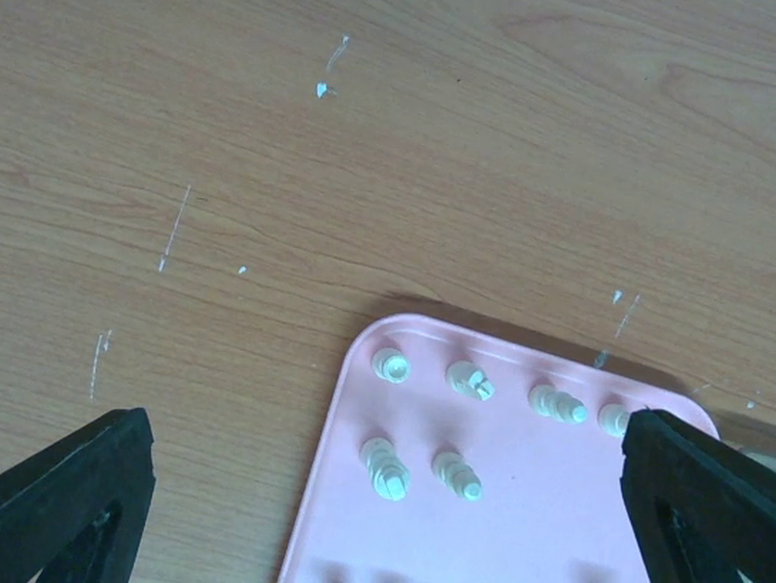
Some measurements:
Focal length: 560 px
What distance lies between the pink tray seen at (561, 499) and the tips of the gripper, in mm? -> Distance is 250 millimeters.
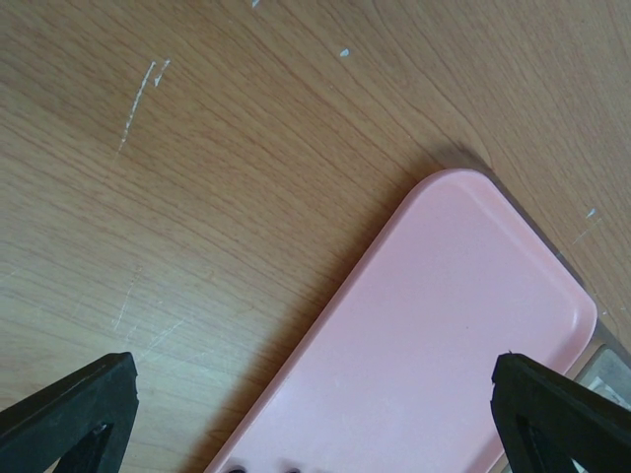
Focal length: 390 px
What distance lies between the pink tray seen at (444, 326) and the tips of the gripper, in mm? -> Distance is 166 millimeters.
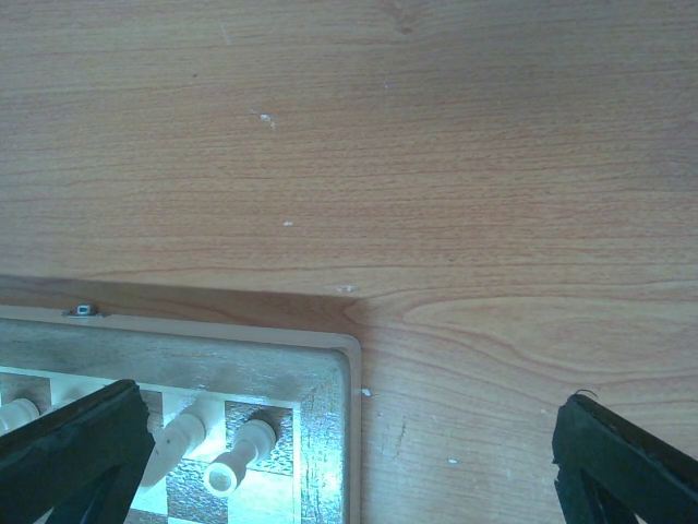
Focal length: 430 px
What distance lies between the cream rook seen at (240, 459) and the tips of the gripper, in mm? -> Distance is 83 millimeters.
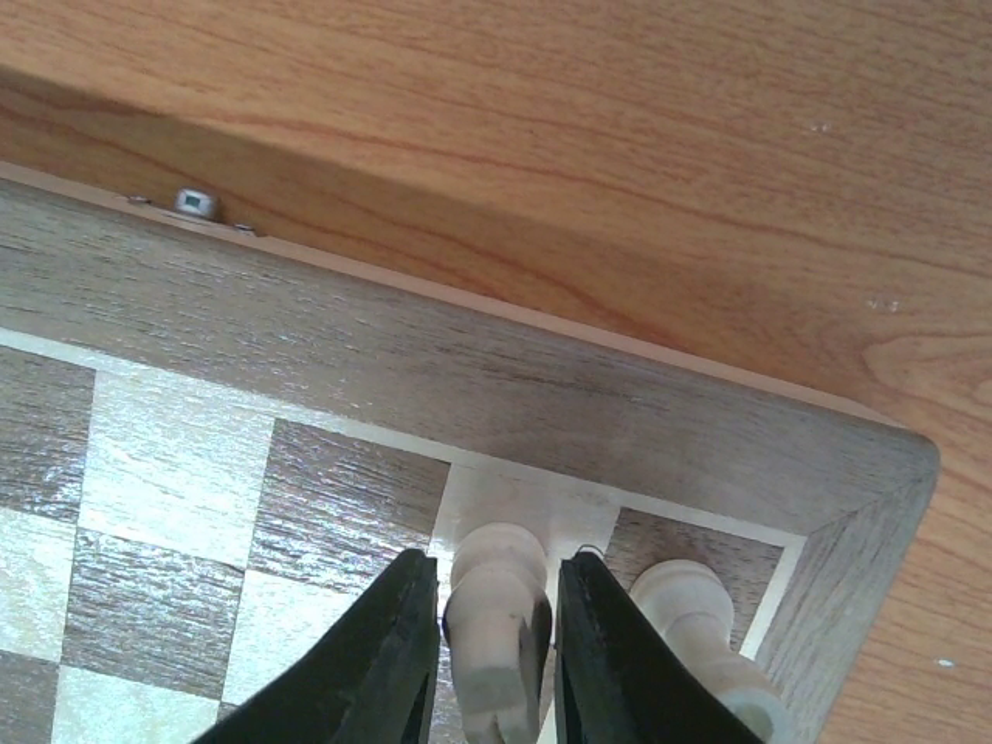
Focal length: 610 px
What distance lies between the board seen at (388, 365) and the tips of the gripper, in mm? -> Distance is 40 millimeters.
